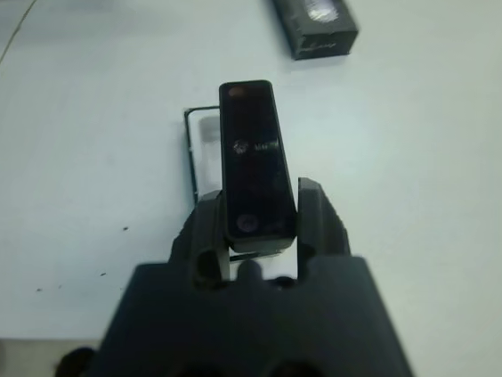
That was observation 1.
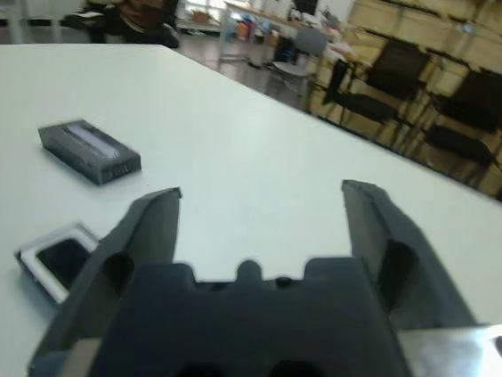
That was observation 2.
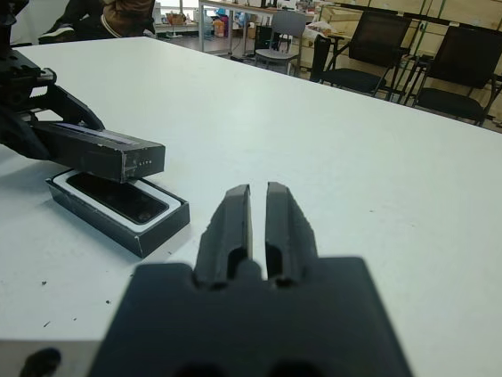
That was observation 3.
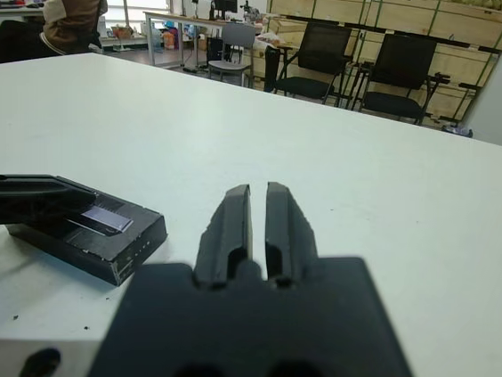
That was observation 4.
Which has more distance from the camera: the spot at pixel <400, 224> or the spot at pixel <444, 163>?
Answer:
spot at pixel <444, 163>
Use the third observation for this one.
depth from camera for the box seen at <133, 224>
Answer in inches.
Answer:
7.0
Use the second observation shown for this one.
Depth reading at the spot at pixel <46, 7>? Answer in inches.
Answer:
97.3
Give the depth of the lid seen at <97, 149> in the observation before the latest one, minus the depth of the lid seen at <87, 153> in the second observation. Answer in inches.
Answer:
-3.6
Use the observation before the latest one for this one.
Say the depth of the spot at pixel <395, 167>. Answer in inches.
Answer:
13.5
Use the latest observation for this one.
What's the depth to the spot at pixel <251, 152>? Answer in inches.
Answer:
15.0
